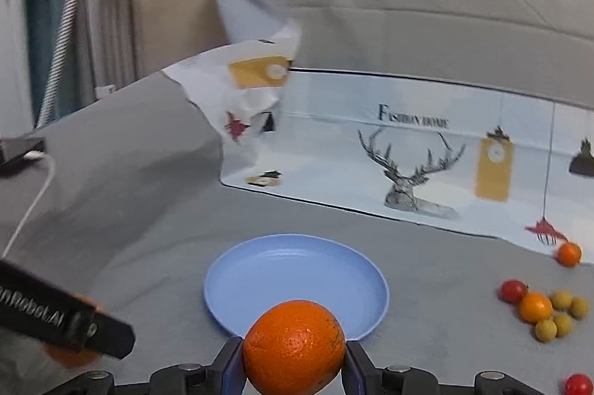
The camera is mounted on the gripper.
Which horizontal direction does the small red fruit near (512, 291) take toward the round light-blue plastic plate near (259, 273) in this image, right or left?
left

Can you tell whether the orange near (294, 347) is farther from the camera or closer to it than the round light-blue plastic plate near (259, 273)?
closer

The orange near (294, 347) doesn't move. Which way, right or left, does the small red fruit near (512, 291) need to travel in the image to reach it?
left

Does the orange near (294, 347) stay within the width that fits between gripper fingers opened to 6.1 cm? (Y/N)
Y

To get to the small red fruit near (512, 291), which way along the depth axis does the orange near (294, 347) move, closer to the camera or farther from it?
farther

